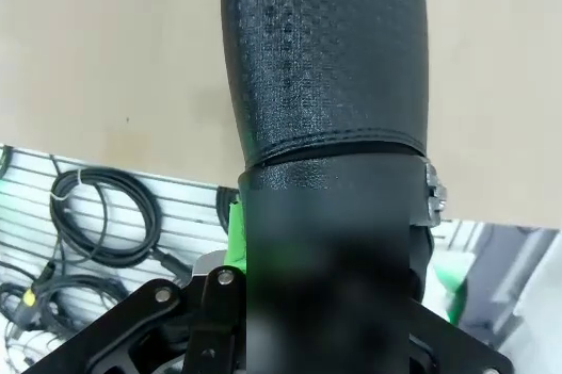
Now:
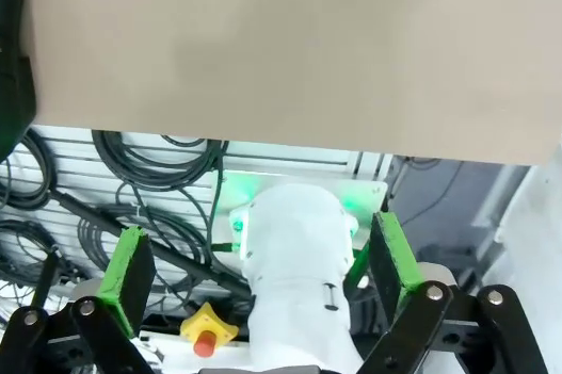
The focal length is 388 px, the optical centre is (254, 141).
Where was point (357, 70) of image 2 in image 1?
[512, 159]
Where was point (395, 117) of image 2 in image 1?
[527, 196]
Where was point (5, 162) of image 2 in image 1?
[103, 216]
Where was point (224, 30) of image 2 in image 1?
[431, 120]
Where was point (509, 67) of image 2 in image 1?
out of view
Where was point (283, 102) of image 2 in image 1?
[457, 183]
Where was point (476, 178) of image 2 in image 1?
[500, 257]
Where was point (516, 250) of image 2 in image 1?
[535, 322]
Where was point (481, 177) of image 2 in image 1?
[504, 255]
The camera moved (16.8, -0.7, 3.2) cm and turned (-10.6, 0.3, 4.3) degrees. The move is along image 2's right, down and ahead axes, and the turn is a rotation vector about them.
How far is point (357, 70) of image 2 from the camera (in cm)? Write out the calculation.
Match in image 1: (512, 159)
Lens distortion: too large to triangulate
Depth ≈ 28.0 cm
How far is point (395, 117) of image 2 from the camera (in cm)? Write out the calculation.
Match in image 1: (527, 196)
Lens distortion: too large to triangulate
Depth ≈ 30.0 cm
